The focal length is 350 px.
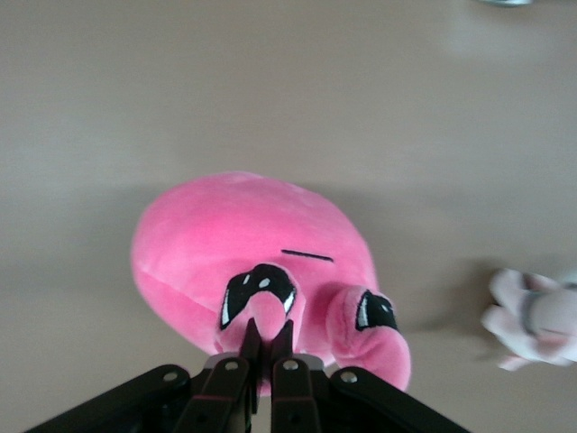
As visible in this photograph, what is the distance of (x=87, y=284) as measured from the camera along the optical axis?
1.362 ft

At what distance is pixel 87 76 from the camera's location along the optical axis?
1.282ft

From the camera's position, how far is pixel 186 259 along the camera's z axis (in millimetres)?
204

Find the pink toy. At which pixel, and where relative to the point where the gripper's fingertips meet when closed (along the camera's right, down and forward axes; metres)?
(243, 244), offset (-0.018, -0.048, 0.043)

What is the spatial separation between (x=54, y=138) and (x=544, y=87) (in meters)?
0.650

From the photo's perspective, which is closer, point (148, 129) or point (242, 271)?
point (242, 271)

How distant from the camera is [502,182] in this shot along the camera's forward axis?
503 mm

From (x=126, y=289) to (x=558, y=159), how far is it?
63.1 cm

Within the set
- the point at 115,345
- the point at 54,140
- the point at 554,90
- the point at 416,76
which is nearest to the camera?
the point at 54,140

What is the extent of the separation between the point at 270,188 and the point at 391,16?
35.4 cm

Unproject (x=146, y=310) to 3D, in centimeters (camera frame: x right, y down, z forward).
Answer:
(-17.9, 11.2, 43.1)

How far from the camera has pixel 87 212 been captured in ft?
1.333

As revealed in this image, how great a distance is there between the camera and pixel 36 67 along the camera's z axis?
380 mm

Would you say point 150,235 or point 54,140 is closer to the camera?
point 150,235

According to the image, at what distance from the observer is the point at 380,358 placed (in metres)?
0.169

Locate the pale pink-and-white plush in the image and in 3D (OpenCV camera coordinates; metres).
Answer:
[536,321], at (0.298, 0.123, 0.420)

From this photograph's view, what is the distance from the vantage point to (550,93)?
1.647 ft

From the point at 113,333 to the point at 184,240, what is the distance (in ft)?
0.979

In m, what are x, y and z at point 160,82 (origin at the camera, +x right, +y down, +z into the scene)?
(-0.153, -0.161, 0.405)
